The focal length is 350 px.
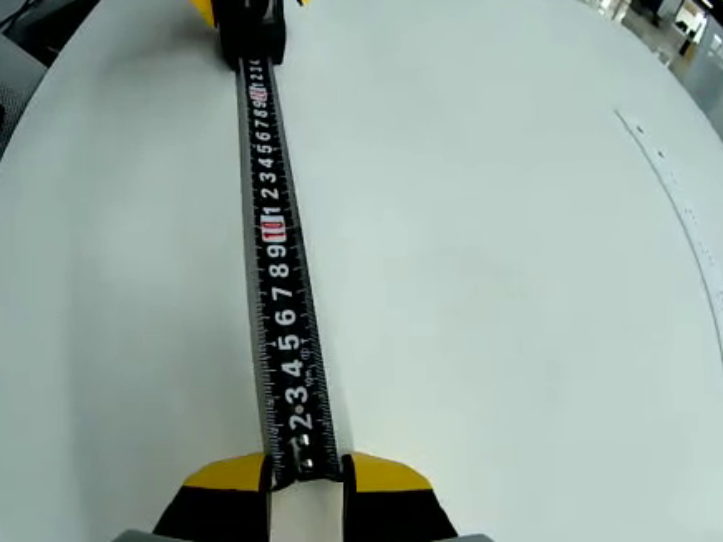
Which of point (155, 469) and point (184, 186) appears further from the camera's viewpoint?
point (184, 186)

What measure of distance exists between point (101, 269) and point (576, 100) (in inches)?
14.85

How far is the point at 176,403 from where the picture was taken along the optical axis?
12.2 cm

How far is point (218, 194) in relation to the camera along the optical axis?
0.162 metres

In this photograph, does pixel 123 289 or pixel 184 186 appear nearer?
pixel 123 289

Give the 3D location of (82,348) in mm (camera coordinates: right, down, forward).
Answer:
(-127, 36, 122)

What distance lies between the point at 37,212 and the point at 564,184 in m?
0.334

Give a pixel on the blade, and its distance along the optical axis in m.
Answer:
(279, 275), 0.137 m

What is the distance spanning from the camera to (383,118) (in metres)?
0.196

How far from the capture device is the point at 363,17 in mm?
249

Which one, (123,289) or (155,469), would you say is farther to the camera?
(123,289)

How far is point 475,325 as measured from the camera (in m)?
0.154

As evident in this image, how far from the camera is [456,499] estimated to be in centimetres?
12.3

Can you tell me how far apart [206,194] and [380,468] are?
0.146 metres

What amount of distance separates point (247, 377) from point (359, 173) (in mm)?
113

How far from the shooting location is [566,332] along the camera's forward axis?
0.159 metres

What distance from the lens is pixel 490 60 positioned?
9.67 inches

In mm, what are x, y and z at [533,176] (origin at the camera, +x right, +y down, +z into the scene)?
(109, -58, 196)
